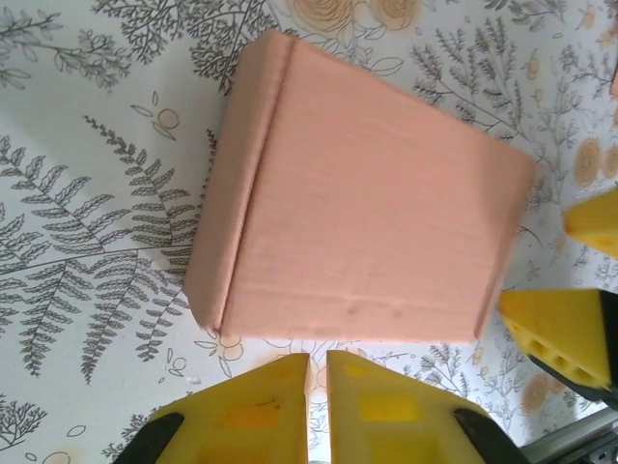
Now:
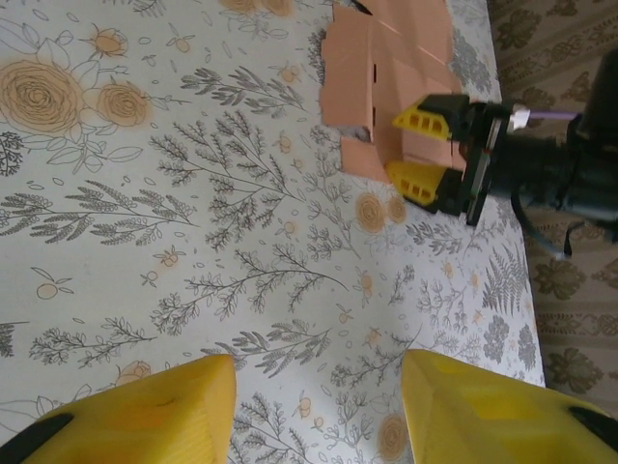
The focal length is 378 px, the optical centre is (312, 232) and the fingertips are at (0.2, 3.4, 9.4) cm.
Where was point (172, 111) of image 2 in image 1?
[438, 13]
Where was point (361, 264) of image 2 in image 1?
[562, 221]
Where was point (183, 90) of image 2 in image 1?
out of view
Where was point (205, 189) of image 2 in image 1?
[448, 116]
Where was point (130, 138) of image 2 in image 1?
[395, 46]
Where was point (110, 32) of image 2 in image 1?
out of view
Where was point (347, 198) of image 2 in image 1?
[571, 143]
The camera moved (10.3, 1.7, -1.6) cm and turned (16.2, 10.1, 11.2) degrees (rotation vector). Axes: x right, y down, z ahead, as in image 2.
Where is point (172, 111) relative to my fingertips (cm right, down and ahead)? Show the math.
Same point in image 1: (438, 13)
Lens distortion: small
With the camera's turn undone = (438, 13) rotated by (-16.2, -10.1, -11.2) degrees = (329, 132)
Disparity in x = 329 − 172 = 157 px
Pixels from centre = 329 − 312 = 17 px
Depth = (focal length × move right − pixels from centre × move ahead) / disparity = (378 × 10.3 − 17 × (-1.6)) / 157 = (3893.4 − (-27.2)) / 157 = 3920.6 / 157 = 25.0 cm
Right of the camera = (x − centre x) × depth / focal length = (172 − 312) × 25.0 / 378 = -9.3 cm
Down from the camera = (y − centre y) × depth / focal length = (111 − 232) × 25.0 / 378 = -8.0 cm
From the fingertips = (right, down, depth) − fingertips = (-9.3, -8.0, 25.0) − (0.2, 3.4, 9.4) = (-9.5, -11.4, 15.6) cm
Between the fingers? no
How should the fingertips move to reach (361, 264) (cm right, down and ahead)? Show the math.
Same point in image 1: (562, 221)
Lens distortion: small
With the camera's turn undone = (562, 221) rotated by (-16.2, -10.1, -11.2) degrees = (482, 286)
Disparity in x = 482 − 361 = 121 px
Pixels from centre = 482 − 312 = 170 px
Depth = (focal length × move right − pixels from centre × move ahead) / disparity = (378 × 10.3 − 170 × (-1.6)) / 121 = (3893.4 − (-272)) / 121 = 4165.4 / 121 = 34.4 cm
Right of the camera = (x − centre x) × depth / focal length = (361 − 312) × 34.4 / 378 = 4.5 cm
Down from the camera = (y − centre y) × depth / focal length = (264 − 232) × 34.4 / 378 = 2.9 cm
From the fingertips = (right, down, depth) − fingertips = (4.5, 2.9, 34.4) − (0.2, 3.4, 9.4) = (4.3, -0.5, 25.0) cm
Between the fingers? no
